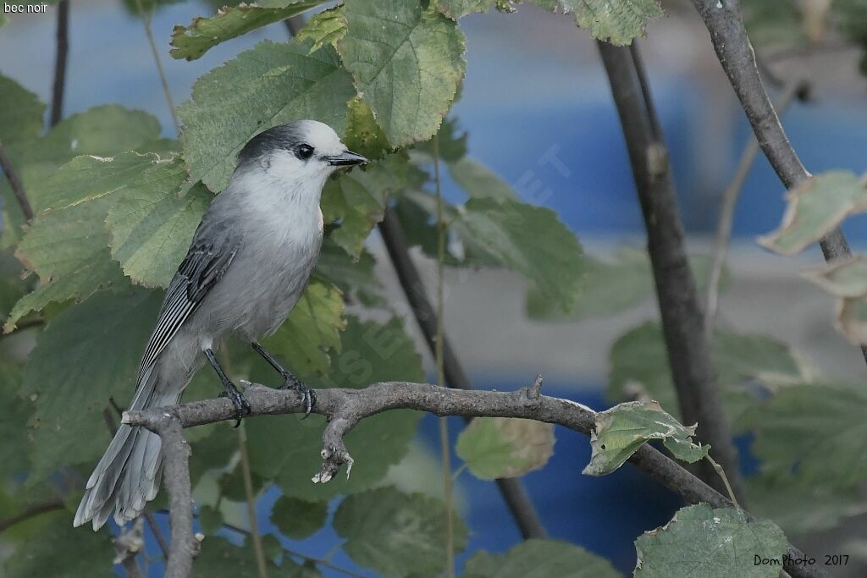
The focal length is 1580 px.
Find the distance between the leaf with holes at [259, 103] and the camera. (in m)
~0.835 m
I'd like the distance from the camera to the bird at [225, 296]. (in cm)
~98.5 cm
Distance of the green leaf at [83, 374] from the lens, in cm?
~91.0 cm
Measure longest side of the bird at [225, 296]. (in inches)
~11.4 in
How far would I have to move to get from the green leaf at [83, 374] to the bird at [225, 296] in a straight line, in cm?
~11.4 cm
